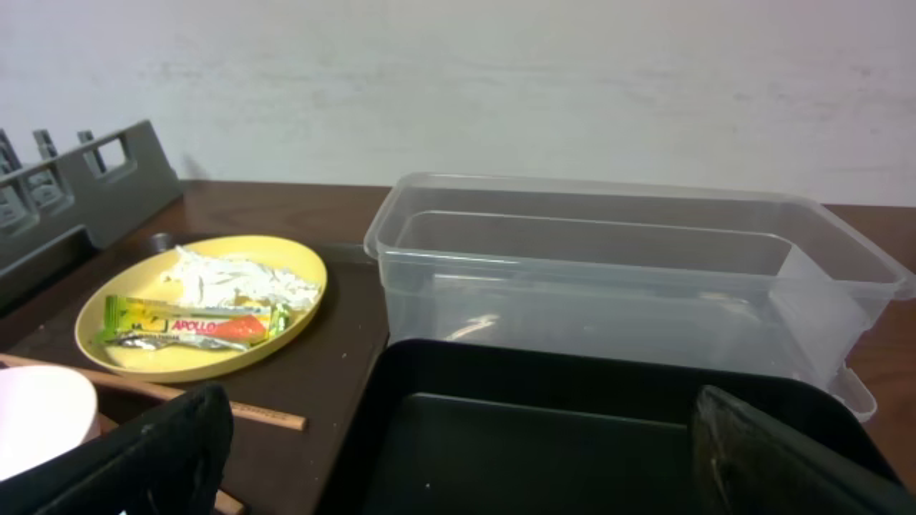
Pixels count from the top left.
end effector to the brown tray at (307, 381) axial (metres): 0.185
lateral correction for the brown tray: left
